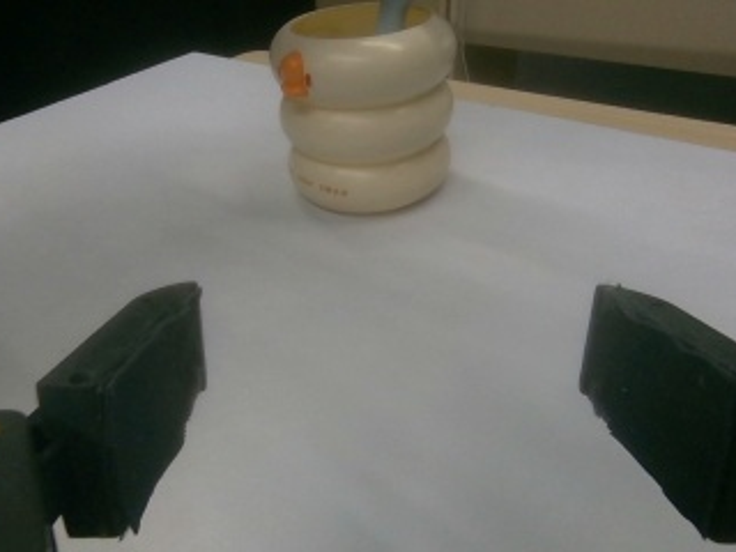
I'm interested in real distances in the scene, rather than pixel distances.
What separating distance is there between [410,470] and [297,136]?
0.622ft

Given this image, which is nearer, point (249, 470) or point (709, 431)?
point (709, 431)

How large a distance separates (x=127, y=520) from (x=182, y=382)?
22 mm

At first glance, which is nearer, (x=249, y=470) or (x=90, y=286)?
(x=249, y=470)

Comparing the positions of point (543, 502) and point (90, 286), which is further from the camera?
point (90, 286)

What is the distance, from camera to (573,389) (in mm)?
202

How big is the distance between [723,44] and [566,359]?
1.55m

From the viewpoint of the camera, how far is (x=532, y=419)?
192 mm

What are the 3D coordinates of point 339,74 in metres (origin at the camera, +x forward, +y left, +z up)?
(0.247, 0.015, 0.100)

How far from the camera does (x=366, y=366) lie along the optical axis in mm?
216

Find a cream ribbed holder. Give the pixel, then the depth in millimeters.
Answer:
[371, 109], 261 millimeters

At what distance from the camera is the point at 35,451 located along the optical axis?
60 millimetres

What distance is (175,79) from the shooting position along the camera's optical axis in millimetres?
519

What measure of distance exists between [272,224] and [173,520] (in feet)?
0.58

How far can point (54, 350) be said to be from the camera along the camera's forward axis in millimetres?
229

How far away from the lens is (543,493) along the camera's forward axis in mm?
170

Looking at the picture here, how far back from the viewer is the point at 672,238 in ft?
0.90

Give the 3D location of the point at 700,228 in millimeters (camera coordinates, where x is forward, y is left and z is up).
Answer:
(280, -181, 26)
